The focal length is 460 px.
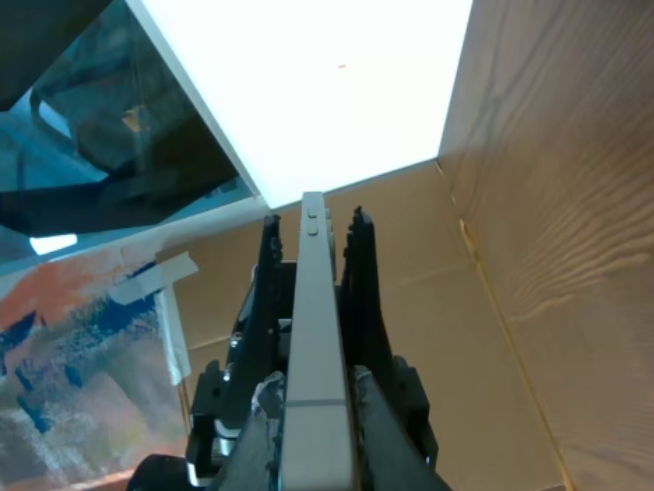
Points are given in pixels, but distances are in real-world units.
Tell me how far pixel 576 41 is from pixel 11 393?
1.07 m

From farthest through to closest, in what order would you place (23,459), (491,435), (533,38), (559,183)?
(23,459) > (491,435) > (559,183) > (533,38)

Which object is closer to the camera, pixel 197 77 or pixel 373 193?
pixel 197 77

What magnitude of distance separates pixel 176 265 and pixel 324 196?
0.33 metres

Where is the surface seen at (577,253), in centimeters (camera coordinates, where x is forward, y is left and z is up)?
(49.0, -26.4, -0.9)

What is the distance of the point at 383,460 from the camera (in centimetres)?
6.2

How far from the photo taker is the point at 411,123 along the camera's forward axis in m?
0.77

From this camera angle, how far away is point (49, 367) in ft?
2.87

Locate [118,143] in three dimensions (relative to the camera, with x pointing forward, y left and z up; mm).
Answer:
(677, 321, 157)

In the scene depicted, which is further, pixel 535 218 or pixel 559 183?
pixel 535 218

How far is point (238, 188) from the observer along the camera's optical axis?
2.889ft

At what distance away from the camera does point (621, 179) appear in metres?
0.39

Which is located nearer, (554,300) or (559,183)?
(559,183)

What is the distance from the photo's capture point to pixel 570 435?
66.3 centimetres

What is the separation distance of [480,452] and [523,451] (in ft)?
0.22

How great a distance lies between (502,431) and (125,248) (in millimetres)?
798

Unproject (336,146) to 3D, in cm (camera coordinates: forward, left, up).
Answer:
(78.7, -1.4, 17.2)

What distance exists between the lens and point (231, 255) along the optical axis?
908 millimetres

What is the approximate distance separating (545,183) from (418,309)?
38.3cm

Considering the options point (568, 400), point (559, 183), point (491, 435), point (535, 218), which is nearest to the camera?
point (559, 183)

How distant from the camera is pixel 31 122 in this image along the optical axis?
0.59 meters

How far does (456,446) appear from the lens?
76.2 cm

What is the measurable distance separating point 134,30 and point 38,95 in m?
0.17
